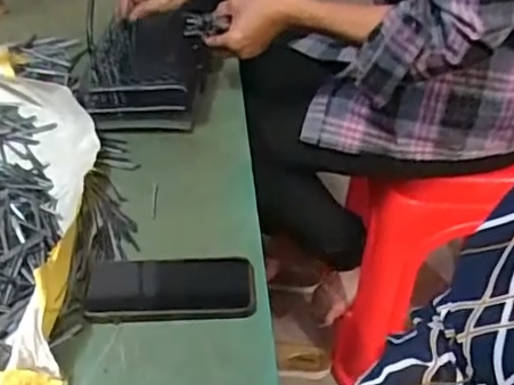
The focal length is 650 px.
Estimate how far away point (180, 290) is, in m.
0.631
